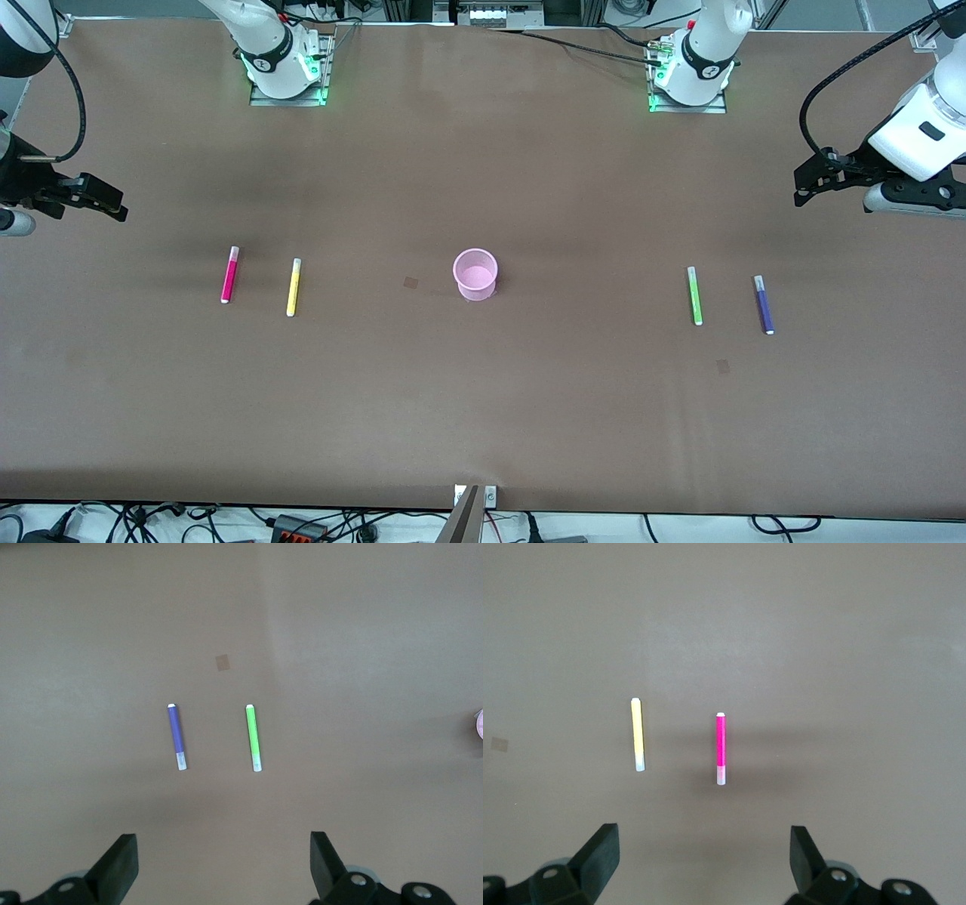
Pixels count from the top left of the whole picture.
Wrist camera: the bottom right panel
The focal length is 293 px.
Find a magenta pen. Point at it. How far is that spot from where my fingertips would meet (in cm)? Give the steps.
Where the fingertips would meet: at (707, 831), depth ≈ 16.4 cm
Magenta pen: at (722, 748), depth ≈ 52.8 cm
Ahead = object depth − fingertip depth = 52.8 − 16.4 = 36.4 cm
Right of the fingertips ≈ 0.3 cm
Down from the fingertips ≈ -1.8 cm
Straight-line distance = √(ahead² + right² + down²) = √(36.4² + 0.3² + (-1.8)²) = 36.4 cm
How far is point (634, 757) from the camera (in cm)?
53.8
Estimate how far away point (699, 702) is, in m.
0.528
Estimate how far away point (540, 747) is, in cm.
53.2
